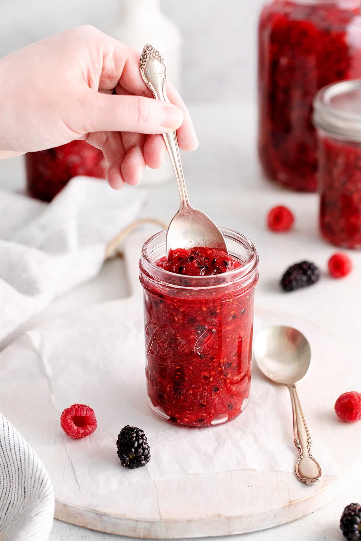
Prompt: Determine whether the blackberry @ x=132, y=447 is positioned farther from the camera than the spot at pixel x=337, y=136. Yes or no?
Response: No.

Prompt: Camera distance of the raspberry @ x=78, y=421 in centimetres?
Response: 61.9 centimeters.

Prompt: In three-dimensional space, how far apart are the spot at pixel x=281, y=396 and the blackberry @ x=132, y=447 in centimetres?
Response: 11.9 centimeters.

